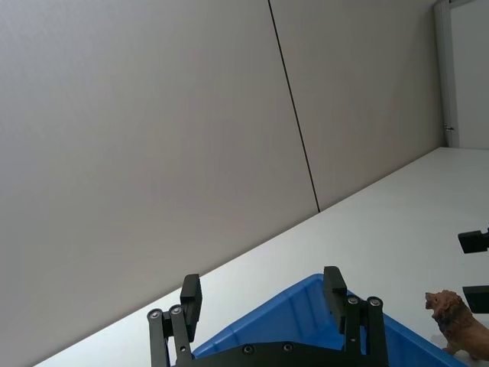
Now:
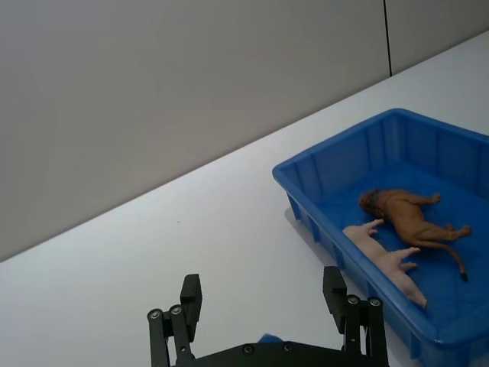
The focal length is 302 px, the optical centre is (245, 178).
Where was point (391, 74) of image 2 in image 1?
[319, 210]
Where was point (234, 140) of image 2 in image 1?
[163, 285]
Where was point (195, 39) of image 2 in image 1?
[123, 188]
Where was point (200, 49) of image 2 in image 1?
[127, 197]
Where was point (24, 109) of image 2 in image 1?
out of view
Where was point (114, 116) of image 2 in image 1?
[18, 273]
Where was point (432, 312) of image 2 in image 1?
out of view
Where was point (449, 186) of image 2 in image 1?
out of view
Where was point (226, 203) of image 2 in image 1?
out of view
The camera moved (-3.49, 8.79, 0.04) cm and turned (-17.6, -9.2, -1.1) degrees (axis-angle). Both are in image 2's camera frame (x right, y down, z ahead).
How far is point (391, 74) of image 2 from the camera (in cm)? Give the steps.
Match in image 1: (319, 210)
Lens distortion: small
Without the rotation = (319, 210) rotated by (17.6, 9.2, 1.1) degrees = (375, 117)
Disparity in y = 117 − 74 = 43 px
Pixels from centre = 117 − 178 = -61 px
Depth = (focal length × move down − pixels from centre × move ahead) / disparity = (302 × 8.79 − (-61) × 0.04) / 43 = (2654.58 − (-2.44)) / 43 = 2657.02 / 43 = 61.8 cm
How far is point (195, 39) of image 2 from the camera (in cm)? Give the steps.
Match in image 1: (123, 188)
Lens distortion: small
Without the rotation = (123, 188) rotated by (17.6, 9.2, 1.1) degrees = (174, 93)
Disparity in y = 93 − 39 = 54 px
Pixels from centre = 93 − 178 = -85 px
Depth = (focal length × move down − pixels from centre × move ahead) / disparity = (302 × 8.79 − (-85) × 0.04) / 54 = (2654.58 − (-3.4)) / 54 = 2657.98 / 54 = 49.2 cm
